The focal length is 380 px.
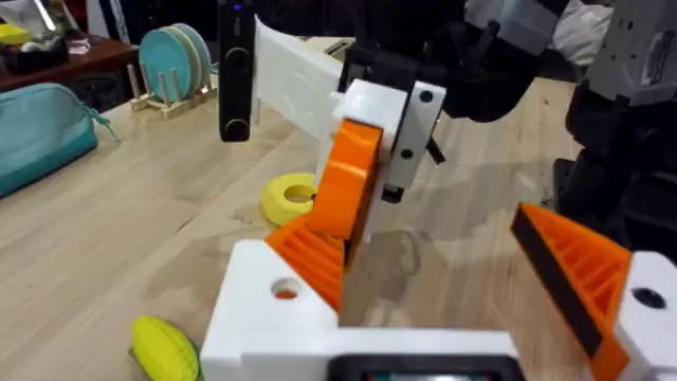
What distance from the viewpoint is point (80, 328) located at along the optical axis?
1.055ft

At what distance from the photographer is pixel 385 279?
37.3 centimetres

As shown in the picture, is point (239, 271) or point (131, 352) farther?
point (131, 352)

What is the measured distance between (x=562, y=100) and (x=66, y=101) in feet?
2.778

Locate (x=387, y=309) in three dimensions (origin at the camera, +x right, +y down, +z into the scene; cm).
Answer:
(4.7, 10.3, 34.5)

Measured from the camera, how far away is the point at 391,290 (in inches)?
14.31

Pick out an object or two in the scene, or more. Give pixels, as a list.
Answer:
- yellow ring [291, 198]

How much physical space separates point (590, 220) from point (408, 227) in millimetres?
197

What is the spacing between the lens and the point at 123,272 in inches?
14.64

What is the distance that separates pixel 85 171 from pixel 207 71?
0.271m

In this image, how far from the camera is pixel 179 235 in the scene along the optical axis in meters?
0.417

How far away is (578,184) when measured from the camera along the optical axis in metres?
0.419

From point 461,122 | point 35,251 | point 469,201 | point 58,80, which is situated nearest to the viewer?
point 35,251

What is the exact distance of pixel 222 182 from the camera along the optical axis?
49.9 cm

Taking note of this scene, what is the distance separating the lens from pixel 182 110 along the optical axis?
2.183 ft

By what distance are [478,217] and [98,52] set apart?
52.49 inches

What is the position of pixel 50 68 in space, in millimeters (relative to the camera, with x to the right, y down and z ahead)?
(-847, -374, 1142)

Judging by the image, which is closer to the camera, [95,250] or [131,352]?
[131,352]
